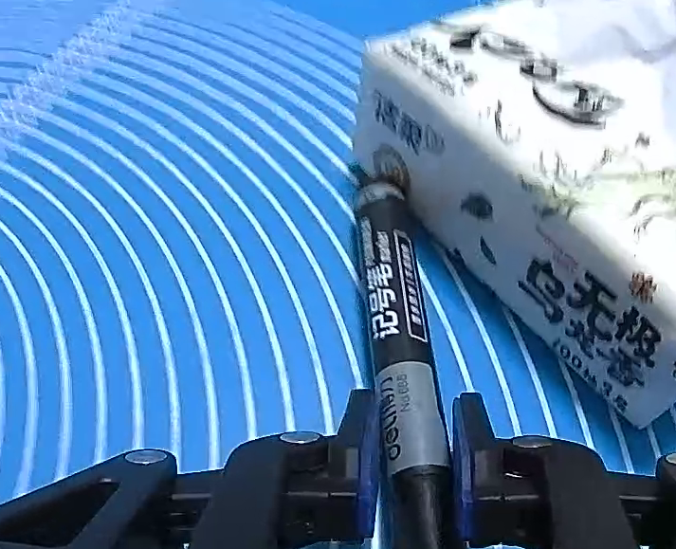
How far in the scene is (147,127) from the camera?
25.4cm

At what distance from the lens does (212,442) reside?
17.5 cm

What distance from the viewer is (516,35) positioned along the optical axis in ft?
0.674

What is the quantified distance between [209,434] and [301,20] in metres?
0.206

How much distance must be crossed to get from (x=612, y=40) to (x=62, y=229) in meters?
0.182

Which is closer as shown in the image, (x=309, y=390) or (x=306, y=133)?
(x=309, y=390)

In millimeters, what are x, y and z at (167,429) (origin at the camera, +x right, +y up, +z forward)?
(-44, -39, 176)

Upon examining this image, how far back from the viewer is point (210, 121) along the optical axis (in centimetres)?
25.8

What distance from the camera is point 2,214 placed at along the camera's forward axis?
0.220 metres

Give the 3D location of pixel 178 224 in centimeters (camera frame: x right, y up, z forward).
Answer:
(-5.1, 1.6, 22.3)

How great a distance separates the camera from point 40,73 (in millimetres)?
273

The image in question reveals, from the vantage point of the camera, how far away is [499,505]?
0.089m

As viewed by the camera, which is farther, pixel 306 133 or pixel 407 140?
pixel 306 133

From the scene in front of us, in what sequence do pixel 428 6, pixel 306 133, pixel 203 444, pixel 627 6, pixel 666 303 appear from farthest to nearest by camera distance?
pixel 428 6 → pixel 306 133 → pixel 627 6 → pixel 203 444 → pixel 666 303

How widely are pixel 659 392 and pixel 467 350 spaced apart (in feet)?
0.183

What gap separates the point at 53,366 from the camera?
185 millimetres

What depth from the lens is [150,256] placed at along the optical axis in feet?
0.699

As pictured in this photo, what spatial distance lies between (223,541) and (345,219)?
0.541 feet

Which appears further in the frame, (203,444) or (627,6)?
(627,6)

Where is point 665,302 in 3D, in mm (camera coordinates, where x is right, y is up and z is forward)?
(74, -7, 149)

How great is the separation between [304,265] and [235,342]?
0.115 ft

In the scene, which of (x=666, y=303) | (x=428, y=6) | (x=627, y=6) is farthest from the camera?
(x=428, y=6)
